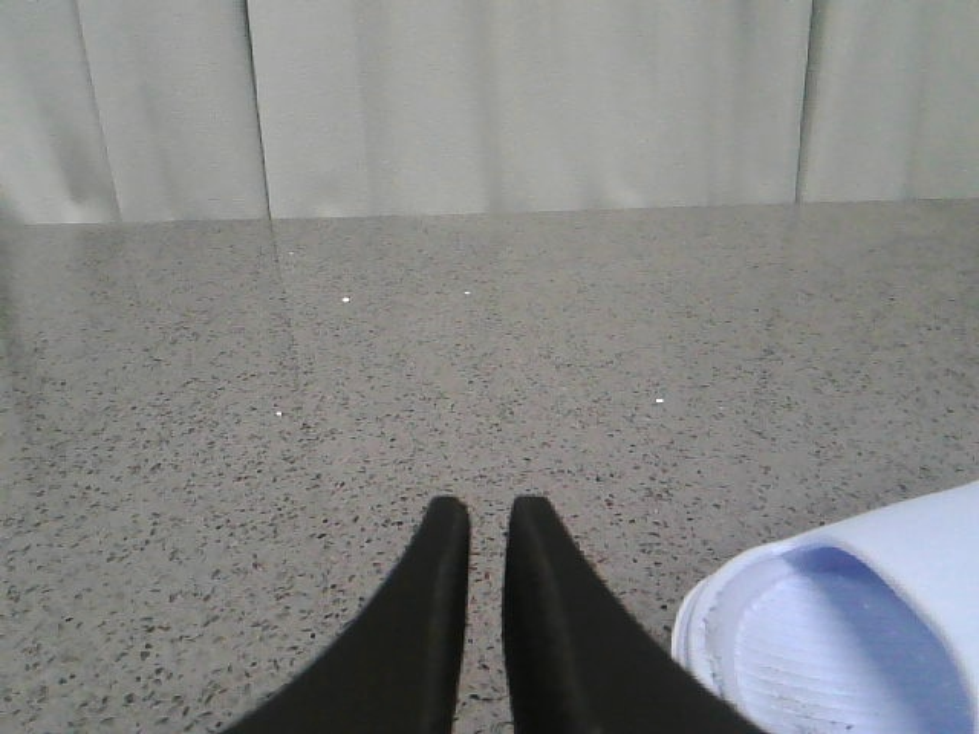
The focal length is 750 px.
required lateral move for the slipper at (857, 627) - Right.
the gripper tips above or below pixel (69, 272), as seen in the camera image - Below.
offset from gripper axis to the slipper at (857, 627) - 92 mm right; 62 mm down.
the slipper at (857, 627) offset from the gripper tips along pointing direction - 53 mm.
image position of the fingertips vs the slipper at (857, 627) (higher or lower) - Higher.
